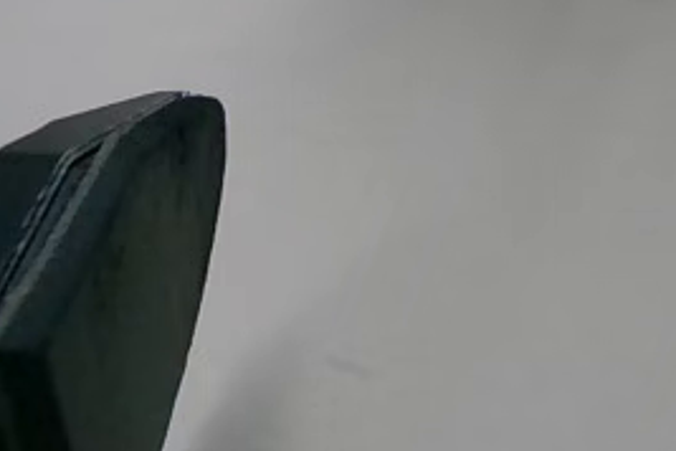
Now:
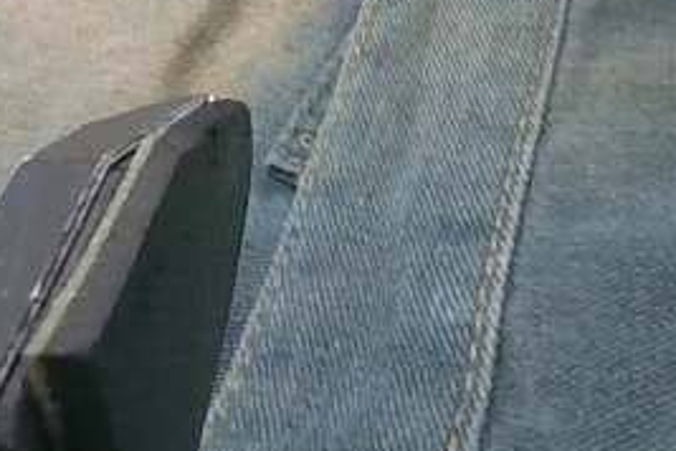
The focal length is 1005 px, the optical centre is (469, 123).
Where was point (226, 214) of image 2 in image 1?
on the gripper
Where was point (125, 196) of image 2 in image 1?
on the gripper
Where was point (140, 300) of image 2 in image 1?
on the gripper
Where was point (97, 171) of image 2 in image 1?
on the gripper
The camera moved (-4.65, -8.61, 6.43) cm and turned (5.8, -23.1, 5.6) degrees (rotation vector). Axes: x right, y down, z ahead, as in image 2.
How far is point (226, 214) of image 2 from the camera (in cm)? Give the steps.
Same point in image 1: it moves with the camera, so can't triangulate
Depth ~ 9.1 cm
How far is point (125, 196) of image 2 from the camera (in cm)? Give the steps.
Same point in image 1: it moves with the camera, so can't triangulate
Depth ~ 7.2 cm
